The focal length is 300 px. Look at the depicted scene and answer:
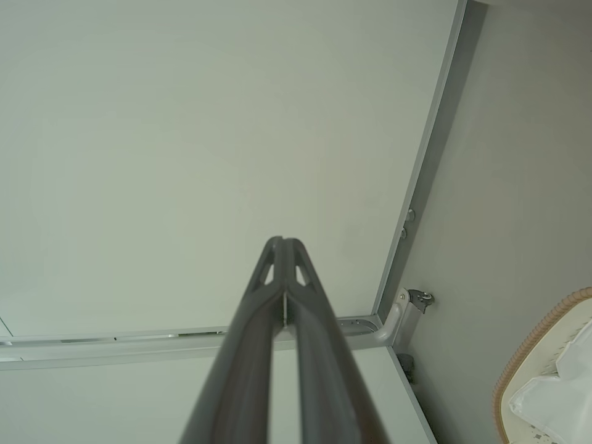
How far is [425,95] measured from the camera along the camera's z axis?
67.0 centimetres

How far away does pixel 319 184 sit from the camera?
75.0 cm

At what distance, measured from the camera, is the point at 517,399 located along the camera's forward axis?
423mm

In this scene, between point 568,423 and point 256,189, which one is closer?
point 568,423

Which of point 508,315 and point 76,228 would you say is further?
point 76,228

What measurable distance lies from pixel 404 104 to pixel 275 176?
32.5cm

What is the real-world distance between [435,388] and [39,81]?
1164 mm

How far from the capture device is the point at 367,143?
71.1 centimetres

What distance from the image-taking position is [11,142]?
22.66 inches

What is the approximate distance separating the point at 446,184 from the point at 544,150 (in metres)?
0.26

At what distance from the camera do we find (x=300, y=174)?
2.386 ft

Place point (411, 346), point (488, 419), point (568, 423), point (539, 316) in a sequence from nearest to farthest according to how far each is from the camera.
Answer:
point (568, 423)
point (539, 316)
point (488, 419)
point (411, 346)

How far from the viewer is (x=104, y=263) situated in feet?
2.54

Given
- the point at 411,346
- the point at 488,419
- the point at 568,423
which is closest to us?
the point at 568,423

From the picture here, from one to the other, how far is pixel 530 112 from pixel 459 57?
21.3 centimetres

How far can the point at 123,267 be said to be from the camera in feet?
2.59

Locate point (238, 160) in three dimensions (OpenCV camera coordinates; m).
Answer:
(-0.133, -0.140, 0.685)

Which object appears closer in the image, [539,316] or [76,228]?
[539,316]

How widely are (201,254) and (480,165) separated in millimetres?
688

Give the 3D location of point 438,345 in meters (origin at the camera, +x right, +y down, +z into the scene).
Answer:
(0.371, 0.324, 0.817)

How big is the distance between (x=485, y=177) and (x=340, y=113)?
1.068 feet

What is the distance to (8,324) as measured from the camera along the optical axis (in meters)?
0.84

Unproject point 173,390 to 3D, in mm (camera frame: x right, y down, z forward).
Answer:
(-314, 433, 749)
